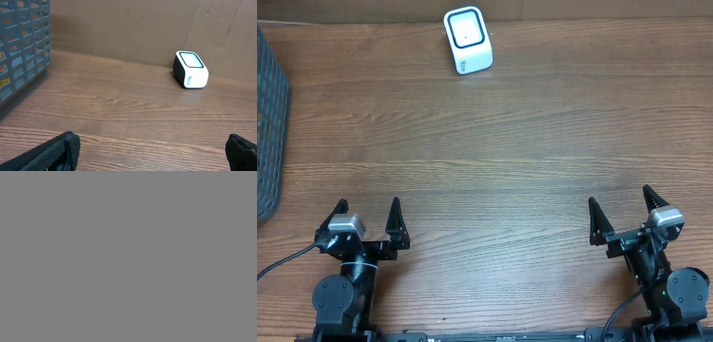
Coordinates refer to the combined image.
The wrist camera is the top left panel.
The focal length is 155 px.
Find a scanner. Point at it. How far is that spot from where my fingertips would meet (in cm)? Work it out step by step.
Where the fingertips would meet: at (149, 140), depth ≈ 9.5 cm
Scanner: at (190, 70), depth ≈ 48.1 cm
Forward = object depth − fingertip depth = 48.1 − 9.5 = 38.6 cm
Right of the fingertips ≈ 12.3 cm
Down from the fingertips ≈ -8.3 cm
Total distance = √(forward² + right² + down²) = √(38.6² + 12.3² + (-8.3)²) = 41.4 cm
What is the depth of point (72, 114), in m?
0.322
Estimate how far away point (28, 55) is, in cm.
32.3
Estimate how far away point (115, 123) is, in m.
0.324
